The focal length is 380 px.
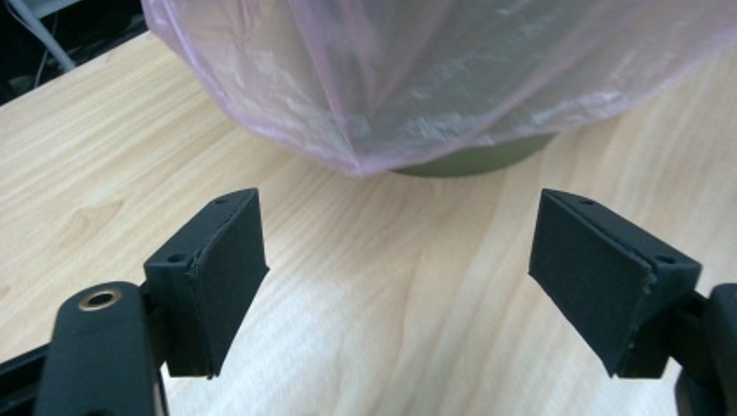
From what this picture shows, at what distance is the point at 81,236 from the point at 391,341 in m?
0.181

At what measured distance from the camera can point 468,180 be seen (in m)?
0.204

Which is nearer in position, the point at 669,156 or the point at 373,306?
the point at 373,306

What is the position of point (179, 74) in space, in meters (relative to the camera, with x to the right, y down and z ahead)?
(-0.149, -0.106, 0.298)

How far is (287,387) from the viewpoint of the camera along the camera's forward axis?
151 mm

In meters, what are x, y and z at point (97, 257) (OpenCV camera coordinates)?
(-0.144, 0.026, 0.199)

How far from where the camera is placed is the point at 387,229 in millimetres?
191

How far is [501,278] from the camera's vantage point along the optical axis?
0.555 ft

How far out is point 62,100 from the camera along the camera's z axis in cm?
29.3

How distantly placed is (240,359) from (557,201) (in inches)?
5.43

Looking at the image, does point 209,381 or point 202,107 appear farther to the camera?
point 202,107

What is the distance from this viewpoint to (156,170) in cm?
23.5

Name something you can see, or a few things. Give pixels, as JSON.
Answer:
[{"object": "pink bag", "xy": [433, 77]}]

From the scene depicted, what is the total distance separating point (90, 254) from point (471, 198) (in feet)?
0.672

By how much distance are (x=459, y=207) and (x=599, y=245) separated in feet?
0.397

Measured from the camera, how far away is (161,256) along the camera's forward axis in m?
0.063

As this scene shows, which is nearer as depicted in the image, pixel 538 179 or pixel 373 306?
pixel 373 306

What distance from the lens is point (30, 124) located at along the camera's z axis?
10.94 inches
